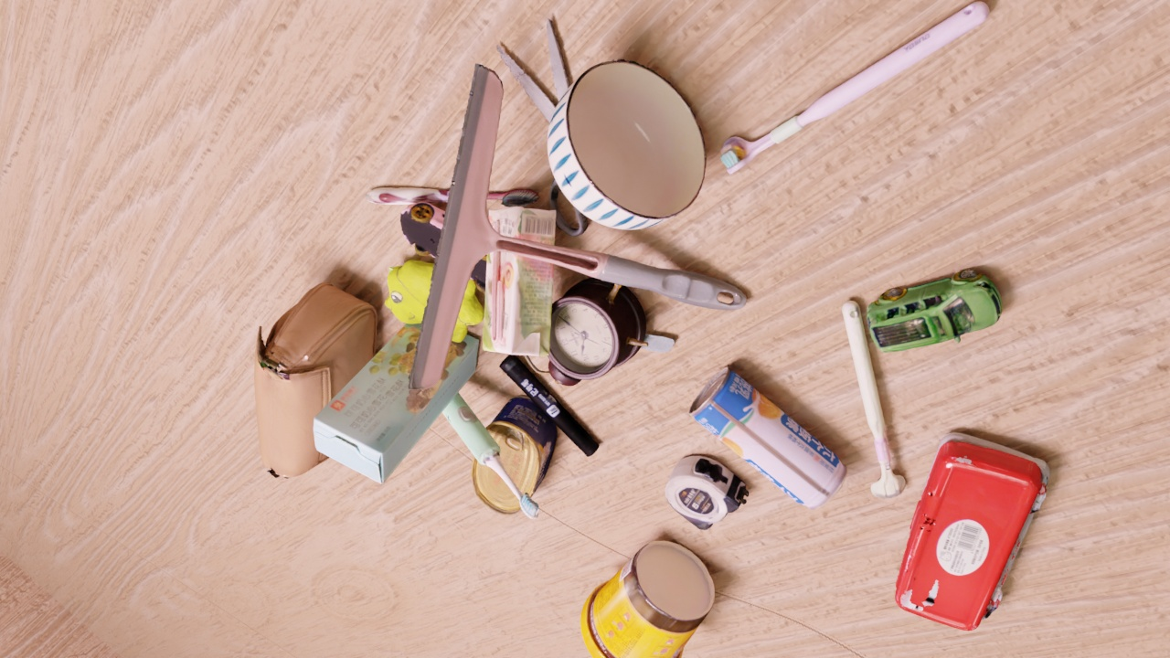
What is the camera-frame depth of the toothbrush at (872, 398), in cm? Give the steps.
Edge pixels: (858, 303), (889, 497)
Physical size across the view: about 15.8 cm
Size in the image = sqrt((889 - 858)^2 + (497 - 303)^2) = 196 px
Focal length: about 840 px
Distance from the camera = focal length * physical size / size in the image = 840 * 15.8 / 196 = 67.7 cm
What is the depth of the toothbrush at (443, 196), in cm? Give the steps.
Edge pixels: (366, 195), (539, 197)
Physical size across the view: about 15.4 cm
Size in the image = sqrt((539 - 366)^2 + (197 - 195)^2) = 173 px
Distance from the camera = focal length * physical size / size in the image = 840 * 15.4 / 173 = 74.8 cm
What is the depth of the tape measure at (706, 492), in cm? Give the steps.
Edge pixels: (678, 461), (736, 510)
Physical size across the view: about 7.3 cm
Size in the image = sqrt((736 - 678)^2 + (510 - 461)^2) = 76 px
Distance from the camera = focal length * physical size / size in the image = 840 * 7.3 / 76 = 80.7 cm
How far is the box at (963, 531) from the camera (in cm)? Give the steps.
Edge pixels: (1002, 445), (934, 621)
Physical size across the view: about 15.6 cm
Size in the image = sqrt((1002 - 934)^2 + (621 - 445)^2) = 189 px
Distance from the camera = focal length * physical size / size in the image = 840 * 15.6 / 189 = 69.3 cm
